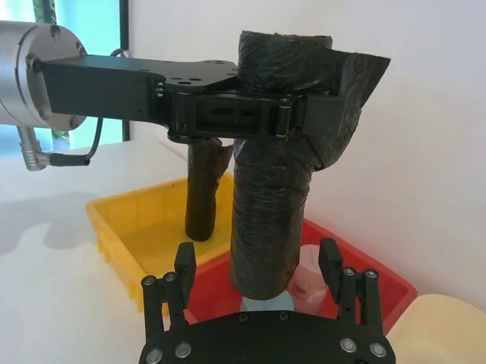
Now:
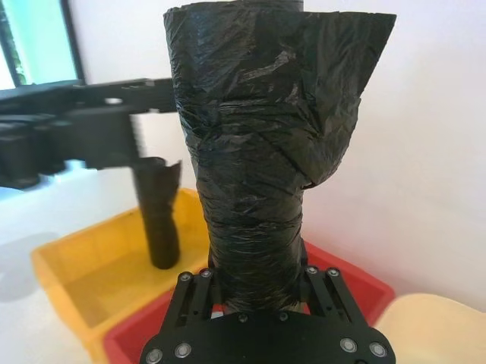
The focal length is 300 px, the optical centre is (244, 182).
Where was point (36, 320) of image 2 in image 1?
[83, 268]
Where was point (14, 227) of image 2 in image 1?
[55, 182]
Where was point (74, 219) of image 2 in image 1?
[111, 183]
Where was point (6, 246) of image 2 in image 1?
[49, 197]
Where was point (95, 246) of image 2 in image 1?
[139, 210]
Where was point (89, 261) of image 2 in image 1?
[132, 223]
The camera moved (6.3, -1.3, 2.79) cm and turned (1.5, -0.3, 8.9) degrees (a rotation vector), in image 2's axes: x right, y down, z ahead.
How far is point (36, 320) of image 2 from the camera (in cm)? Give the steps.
In image 1: (83, 268)
Lens distortion: small
Corrected for the turn = (83, 268) rotated by (-1.5, 0.3, -8.9) degrees = (100, 300)
Shift in x = 100 - 36 = 64 px
Pixels from centre = 100 - 244 = -144 px
Depth = (focal length * move right - pixels from centre * move ahead) / shift = (300 * 6.3 - (-144) * 2.79) / 64 = (1890 - (-401.76)) / 64 = 2291.76 / 64 = 35.8 cm
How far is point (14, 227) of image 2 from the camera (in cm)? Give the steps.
In image 1: (55, 182)
Lens distortion: small
Corrected for the turn = (55, 182) rotated by (-1.5, 0.3, -8.9) degrees = (60, 219)
Shift in x = 60 - 14 = 46 px
Pixels from centre = 60 - 244 = -184 px
Depth = (focal length * move right - pixels from centre * move ahead) / shift = (300 * 6.3 - (-184) * 2.79) / 46 = (1890 - (-513.36)) / 46 = 2403.36 / 46 = 52.2 cm
